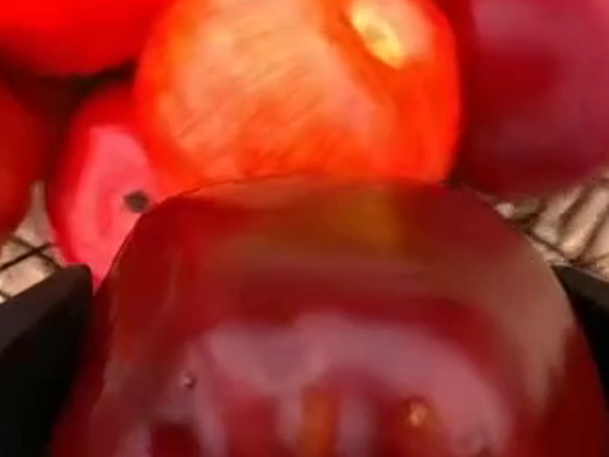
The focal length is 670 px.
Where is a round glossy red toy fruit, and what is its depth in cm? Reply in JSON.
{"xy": [300, 75], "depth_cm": 12.1}
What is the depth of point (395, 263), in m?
0.073
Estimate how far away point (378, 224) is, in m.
0.079
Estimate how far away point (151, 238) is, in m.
0.085
